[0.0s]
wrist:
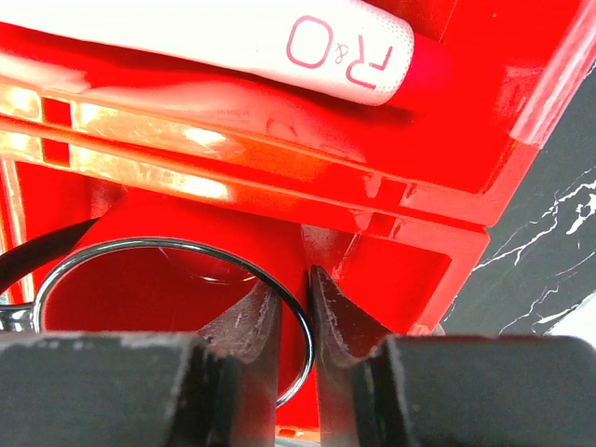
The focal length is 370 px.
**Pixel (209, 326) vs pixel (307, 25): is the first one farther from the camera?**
No.

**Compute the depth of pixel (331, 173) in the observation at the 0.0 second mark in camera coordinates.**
9.9 centimetres.

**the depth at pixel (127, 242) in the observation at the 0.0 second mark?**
10.0 centimetres.

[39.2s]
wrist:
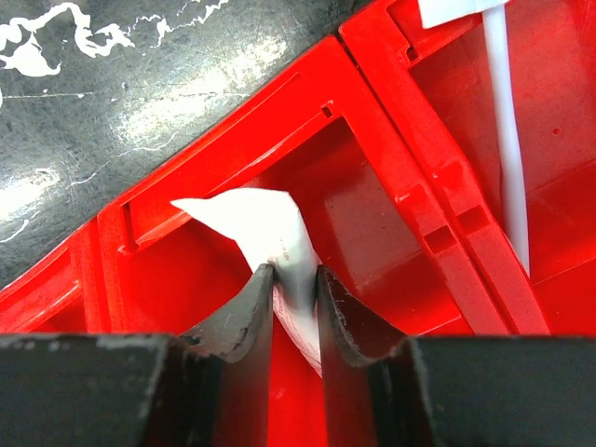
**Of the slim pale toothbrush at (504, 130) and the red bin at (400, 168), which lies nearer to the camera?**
The red bin.

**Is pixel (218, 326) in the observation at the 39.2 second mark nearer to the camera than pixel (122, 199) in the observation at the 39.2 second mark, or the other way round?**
Pixel (218, 326) in the observation at the 39.2 second mark.

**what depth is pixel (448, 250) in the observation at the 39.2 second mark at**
10.0 centimetres.

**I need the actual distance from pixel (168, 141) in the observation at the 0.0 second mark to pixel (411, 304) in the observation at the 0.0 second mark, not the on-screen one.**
9.6 centimetres.

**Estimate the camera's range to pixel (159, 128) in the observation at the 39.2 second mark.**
16.7 centimetres.

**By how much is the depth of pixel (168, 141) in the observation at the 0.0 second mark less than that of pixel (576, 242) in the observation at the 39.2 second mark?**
9.5 centimetres.

